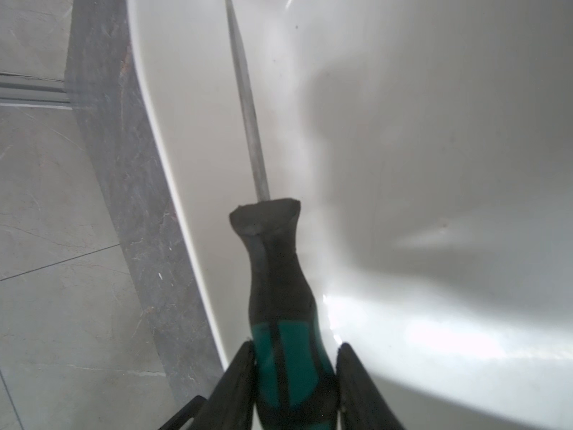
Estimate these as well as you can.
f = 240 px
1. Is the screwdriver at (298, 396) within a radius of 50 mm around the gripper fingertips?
yes
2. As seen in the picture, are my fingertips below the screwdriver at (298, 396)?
no
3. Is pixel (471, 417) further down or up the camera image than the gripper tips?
down
